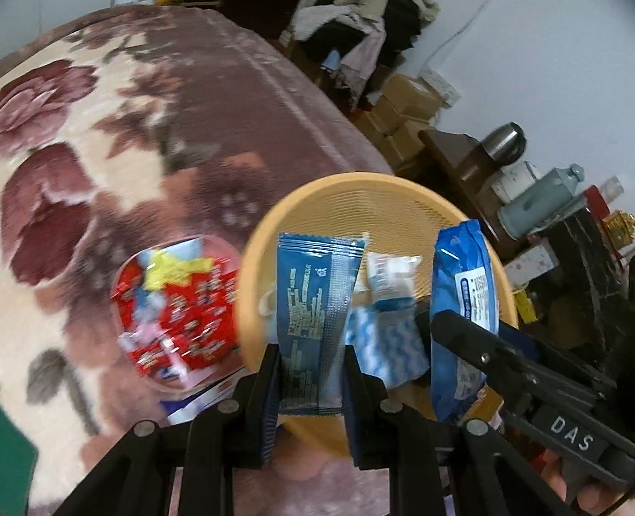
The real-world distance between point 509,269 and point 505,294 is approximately 24.8 in.
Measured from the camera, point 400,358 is 8.7 in away.
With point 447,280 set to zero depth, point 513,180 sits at 27.6 in.
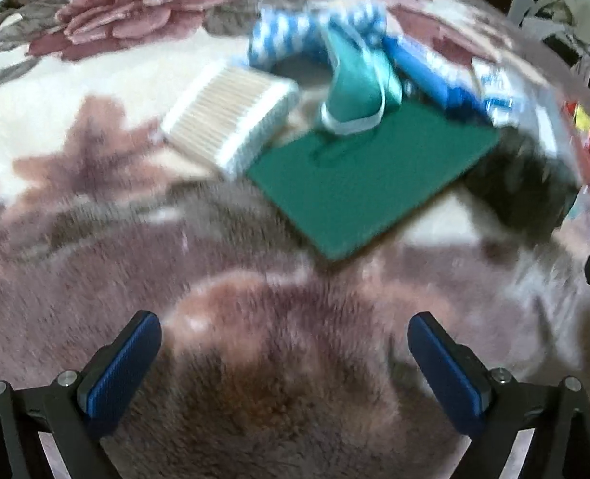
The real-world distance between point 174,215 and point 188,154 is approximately 2.0 in.
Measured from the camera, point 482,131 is 6.5 in away.
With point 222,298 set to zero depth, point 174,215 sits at 1.0 in.
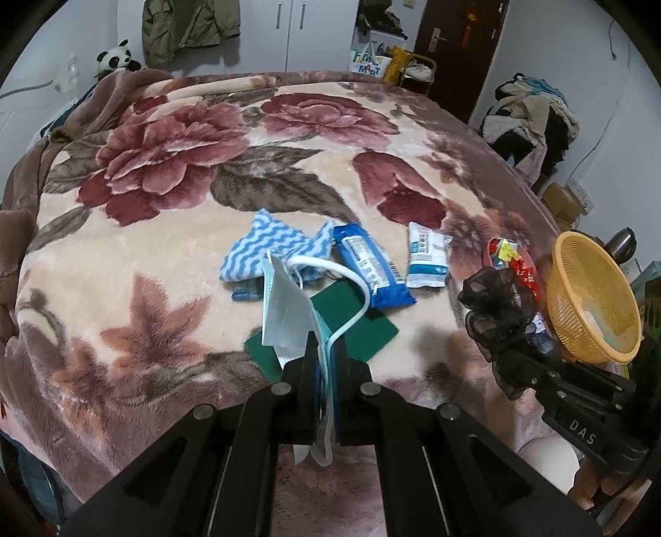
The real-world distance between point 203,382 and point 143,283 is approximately 6.5 in.
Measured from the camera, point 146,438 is 6.7 in away.
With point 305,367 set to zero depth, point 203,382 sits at 5.6 in.
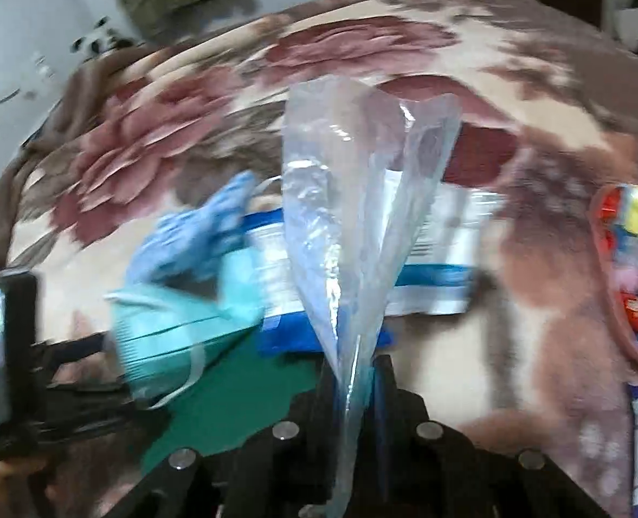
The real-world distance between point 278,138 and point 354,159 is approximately 11.8 in.
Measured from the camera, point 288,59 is 24.1 in away.
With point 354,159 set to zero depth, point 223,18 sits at 45.2 in.
